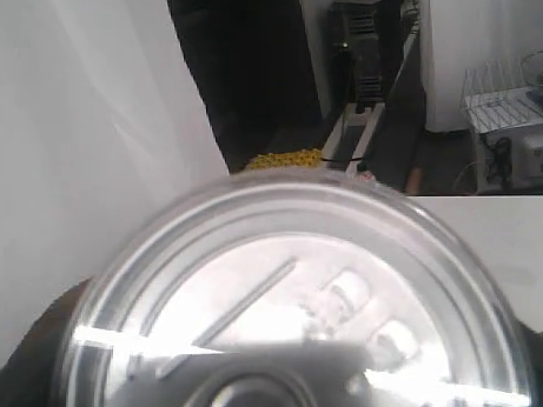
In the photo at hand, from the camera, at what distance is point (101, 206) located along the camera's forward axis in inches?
26.12

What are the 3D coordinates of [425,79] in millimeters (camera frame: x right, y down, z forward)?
(648, -522, 2415)

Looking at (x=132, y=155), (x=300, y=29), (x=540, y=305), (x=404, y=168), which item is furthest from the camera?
(x=300, y=29)

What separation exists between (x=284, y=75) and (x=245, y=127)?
29.7 cm

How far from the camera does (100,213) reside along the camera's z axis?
66.2 cm

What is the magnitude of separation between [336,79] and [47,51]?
89.84 inches

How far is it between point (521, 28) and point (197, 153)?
176.5 cm

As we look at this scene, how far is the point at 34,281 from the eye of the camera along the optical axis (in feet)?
1.931

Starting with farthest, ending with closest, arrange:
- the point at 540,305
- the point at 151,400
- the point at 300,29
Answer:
the point at 300,29
the point at 540,305
the point at 151,400

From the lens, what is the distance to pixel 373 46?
2599 mm

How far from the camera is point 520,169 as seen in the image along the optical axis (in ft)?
6.988

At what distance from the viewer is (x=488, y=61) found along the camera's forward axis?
89.10 inches

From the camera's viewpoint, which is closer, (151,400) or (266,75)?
(151,400)

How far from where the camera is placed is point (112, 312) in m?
0.088

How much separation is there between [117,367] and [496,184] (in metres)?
2.284

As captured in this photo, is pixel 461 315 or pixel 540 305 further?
pixel 540 305

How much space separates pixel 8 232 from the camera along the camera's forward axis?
1.824 feet

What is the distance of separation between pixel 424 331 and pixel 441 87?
8.124 feet

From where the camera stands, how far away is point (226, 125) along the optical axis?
99.30 inches

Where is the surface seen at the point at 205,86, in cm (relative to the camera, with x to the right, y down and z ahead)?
(-26.9, -47.9, 236.3)

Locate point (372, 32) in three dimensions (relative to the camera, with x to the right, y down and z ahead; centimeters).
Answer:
(45.1, -76.4, 256.4)

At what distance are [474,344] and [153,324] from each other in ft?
0.154

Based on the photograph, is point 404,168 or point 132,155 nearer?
point 132,155
